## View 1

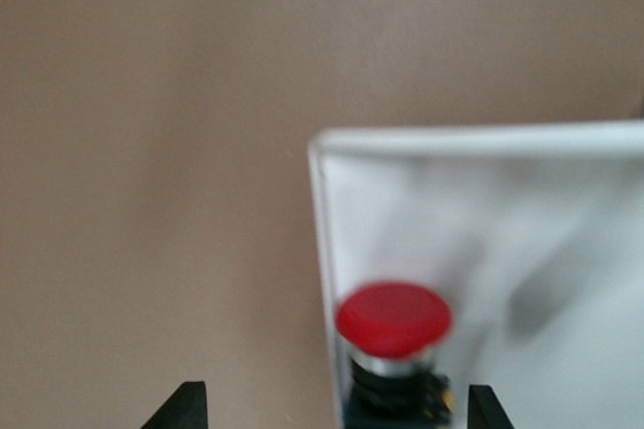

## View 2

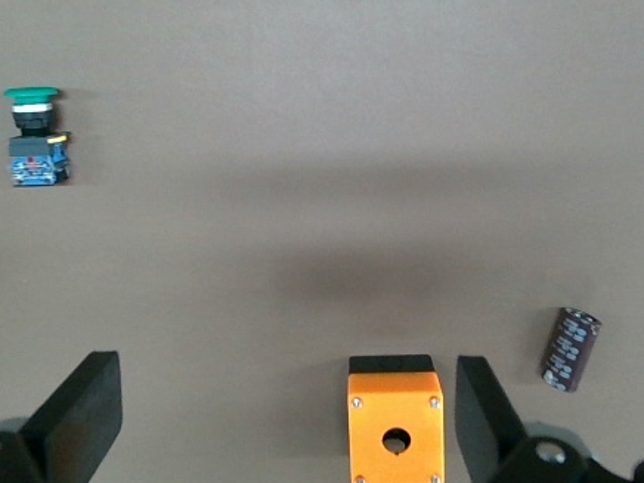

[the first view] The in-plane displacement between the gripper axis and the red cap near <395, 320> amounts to 0.021 m right and 0.022 m up.
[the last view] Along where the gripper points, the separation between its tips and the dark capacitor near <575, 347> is 0.285 m.
